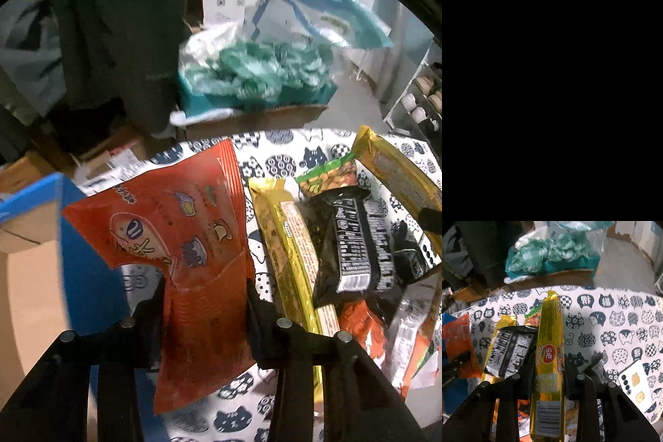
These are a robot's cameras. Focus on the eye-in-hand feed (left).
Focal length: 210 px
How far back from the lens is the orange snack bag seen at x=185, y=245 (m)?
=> 0.087 m
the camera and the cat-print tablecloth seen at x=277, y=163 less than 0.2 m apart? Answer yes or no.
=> no
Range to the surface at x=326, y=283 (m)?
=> 0.141 m
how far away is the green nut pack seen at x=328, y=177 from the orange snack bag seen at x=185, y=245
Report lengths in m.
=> 0.199 m
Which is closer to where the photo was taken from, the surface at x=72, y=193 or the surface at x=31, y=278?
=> the surface at x=72, y=193
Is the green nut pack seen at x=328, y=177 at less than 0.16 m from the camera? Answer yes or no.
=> no
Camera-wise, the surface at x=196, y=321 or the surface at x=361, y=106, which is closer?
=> the surface at x=196, y=321
